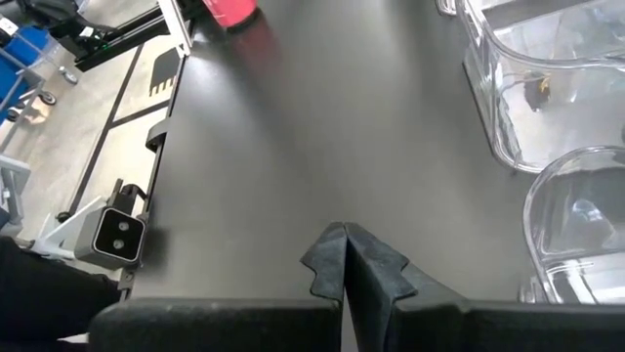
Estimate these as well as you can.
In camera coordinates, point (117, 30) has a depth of 596 millimeters.
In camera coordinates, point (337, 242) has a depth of 87 millimeters.
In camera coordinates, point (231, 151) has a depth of 327 millimeters.
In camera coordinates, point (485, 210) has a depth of 206 millimeters.
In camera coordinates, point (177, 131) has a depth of 382 millimeters.
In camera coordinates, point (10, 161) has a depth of 1340 millimeters.
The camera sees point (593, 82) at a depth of 220 millimeters.
